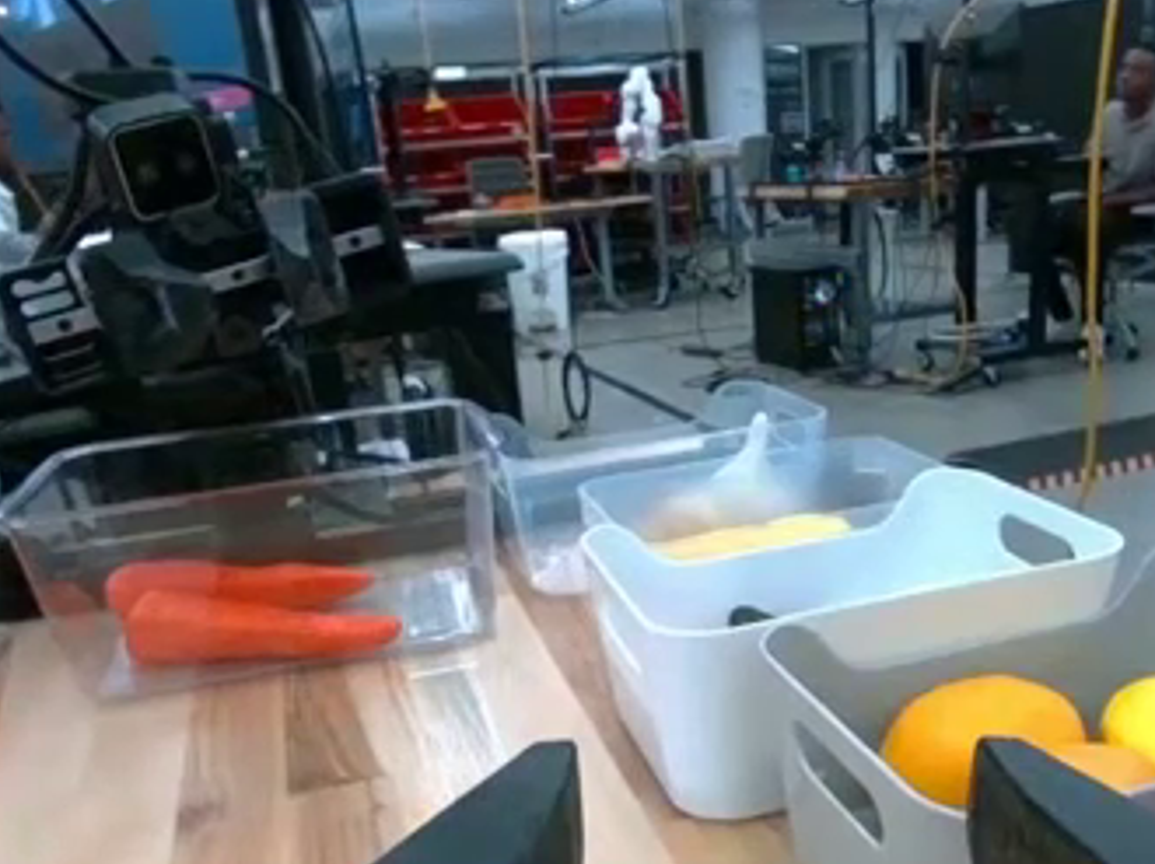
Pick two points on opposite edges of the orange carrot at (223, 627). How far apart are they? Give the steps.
True size: about 13.4 cm
Edge pixels: (127, 627), (400, 627)
Size in the image = 400 - 127 = 273 px
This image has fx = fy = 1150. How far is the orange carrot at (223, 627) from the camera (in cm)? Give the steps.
Depth = focal length * true size / size in the image = 1150 * 13.4 / 273 = 56.4 cm
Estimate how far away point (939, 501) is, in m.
0.543
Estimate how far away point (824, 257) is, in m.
5.144
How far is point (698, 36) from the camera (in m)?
4.960
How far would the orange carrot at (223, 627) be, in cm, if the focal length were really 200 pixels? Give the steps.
Depth = focal length * true size / size in the image = 200 * 13.4 / 273 = 9.8 cm
